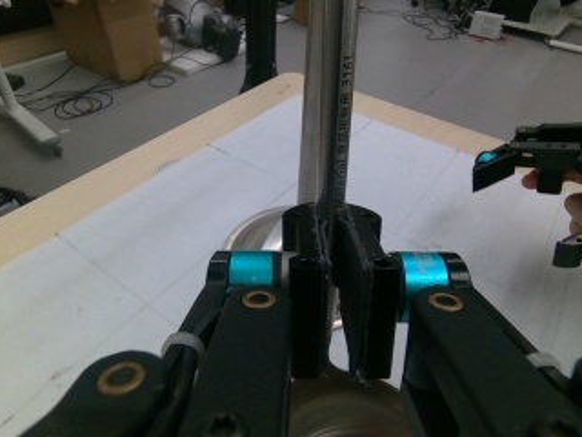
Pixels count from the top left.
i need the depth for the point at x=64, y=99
I'd estimate 191.3 cm.

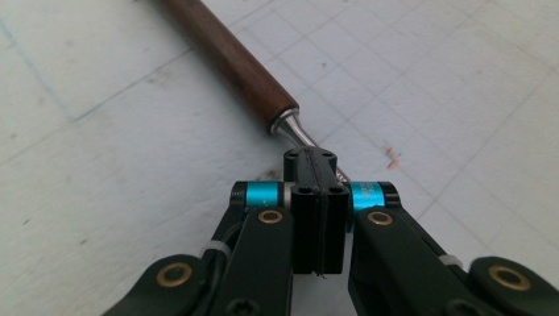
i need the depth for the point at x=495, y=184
I'd estimate 11.5 cm.

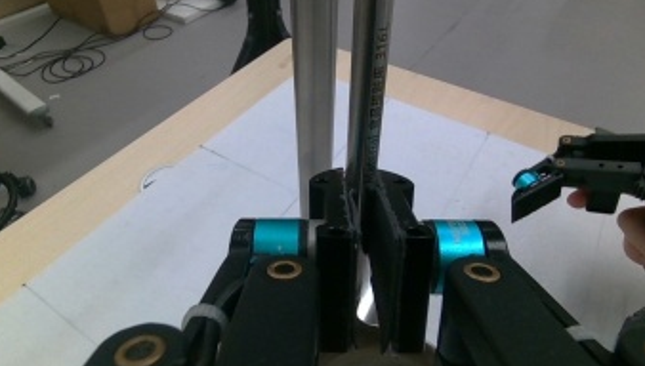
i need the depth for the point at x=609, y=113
I'd estimate 158.7 cm.

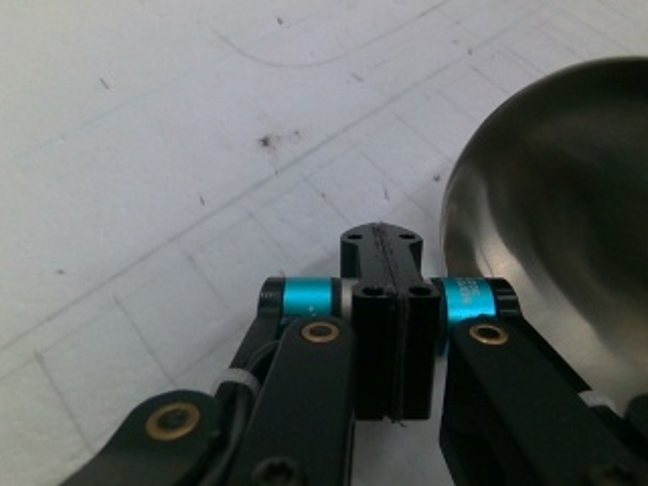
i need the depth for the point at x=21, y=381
I'd estimate 9.7 cm.

